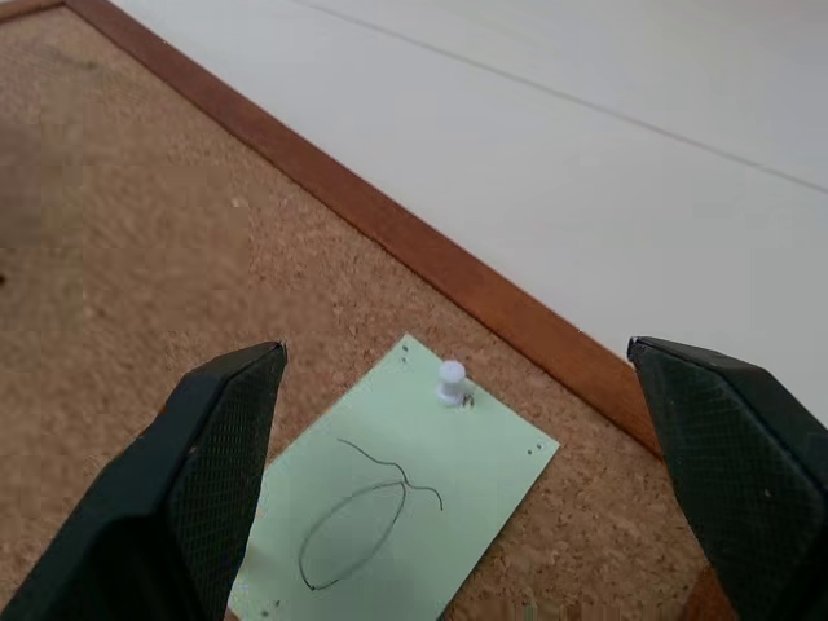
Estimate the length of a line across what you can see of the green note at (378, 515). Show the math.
Physical size ≈ 5.0 cm
Endpoints: (287, 449), (465, 578)
Apparent size = √((465 − 287)² + (578 − 449)²) = 220 px
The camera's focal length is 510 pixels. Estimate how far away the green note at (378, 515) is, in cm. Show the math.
Distance = focal length × physical size ÷ apparent size = 510 × 5.0 ÷ 220 = 11.6 cm
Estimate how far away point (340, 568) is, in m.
0.108
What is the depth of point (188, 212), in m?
0.170
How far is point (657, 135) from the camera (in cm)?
21.5
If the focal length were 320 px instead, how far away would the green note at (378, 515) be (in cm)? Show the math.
Distance = focal length × physical size ÷ apparent size = 320 × 5.0 ÷ 220 = 7.3 cm
